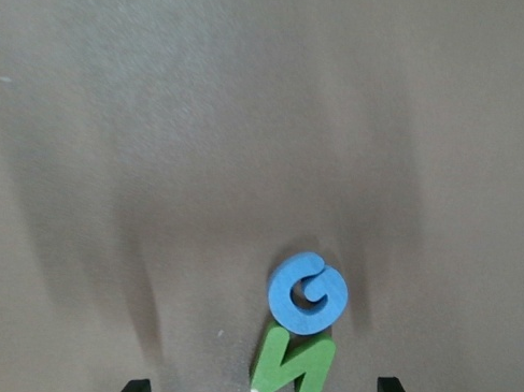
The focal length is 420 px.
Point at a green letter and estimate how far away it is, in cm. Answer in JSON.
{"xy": [307, 363], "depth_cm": 16.9}
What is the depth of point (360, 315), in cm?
17.8
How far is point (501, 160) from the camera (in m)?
0.175
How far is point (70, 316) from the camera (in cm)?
16.2
